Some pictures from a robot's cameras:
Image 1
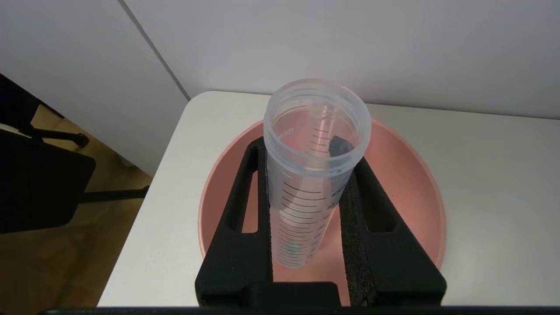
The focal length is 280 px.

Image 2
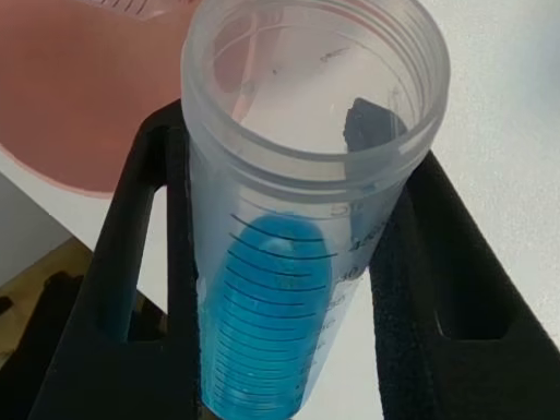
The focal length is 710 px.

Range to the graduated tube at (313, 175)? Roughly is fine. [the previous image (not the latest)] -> It's roughly 9 centimeters from the lens.
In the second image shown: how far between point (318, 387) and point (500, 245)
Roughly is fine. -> It comes to 13 centimeters.
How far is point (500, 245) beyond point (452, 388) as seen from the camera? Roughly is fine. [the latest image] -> Point (500, 245) sits 21 centimeters further back.
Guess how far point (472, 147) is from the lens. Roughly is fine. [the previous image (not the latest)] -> Point (472, 147) sits about 25 centimeters away.
